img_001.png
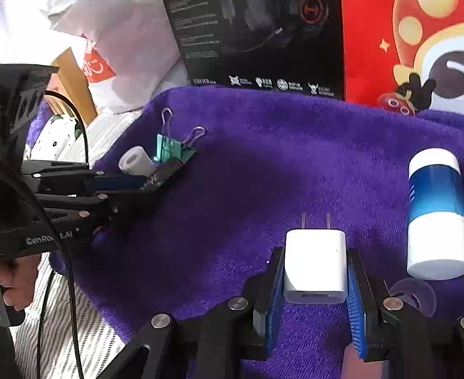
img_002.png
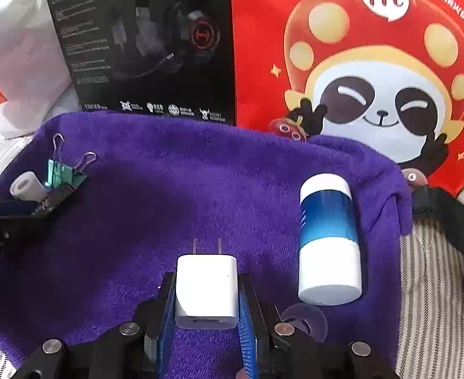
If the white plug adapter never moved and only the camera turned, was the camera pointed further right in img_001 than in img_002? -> no
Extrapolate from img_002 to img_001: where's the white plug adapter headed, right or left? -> right
